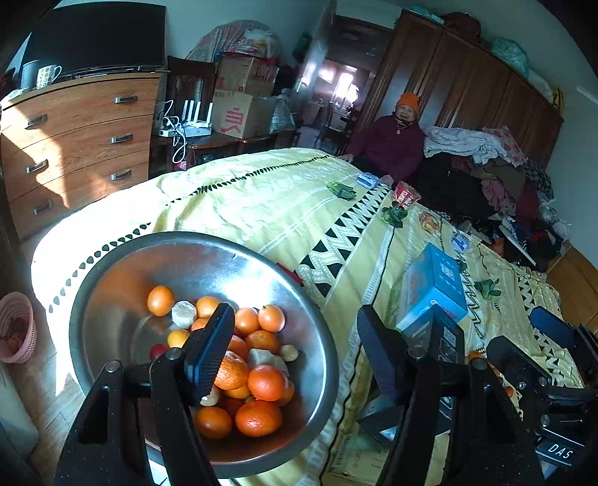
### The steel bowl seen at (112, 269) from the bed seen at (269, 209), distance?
42 centimetres

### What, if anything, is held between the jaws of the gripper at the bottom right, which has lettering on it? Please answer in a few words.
Nothing that can be seen

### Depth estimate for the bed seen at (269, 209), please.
56 centimetres

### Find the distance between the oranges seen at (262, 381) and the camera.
18 centimetres

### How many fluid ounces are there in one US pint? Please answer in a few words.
16 US fluid ounces

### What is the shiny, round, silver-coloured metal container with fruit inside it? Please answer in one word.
Bowl

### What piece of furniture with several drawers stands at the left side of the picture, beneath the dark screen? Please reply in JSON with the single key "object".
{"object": "chest of drawers"}

